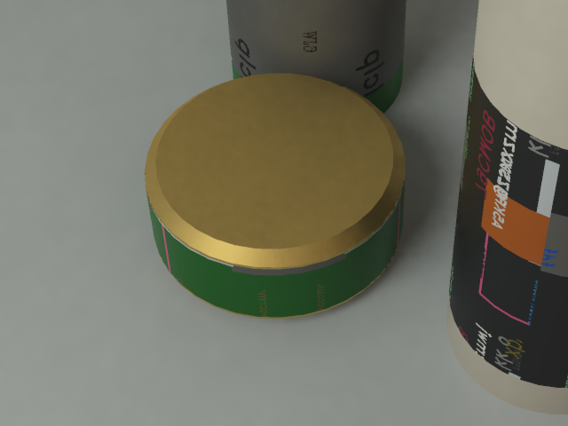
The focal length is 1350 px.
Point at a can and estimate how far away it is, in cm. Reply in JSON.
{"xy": [276, 194], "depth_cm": 42.6}
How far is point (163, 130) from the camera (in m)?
0.45
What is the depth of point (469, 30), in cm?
52.3
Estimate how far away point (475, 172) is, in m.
0.36
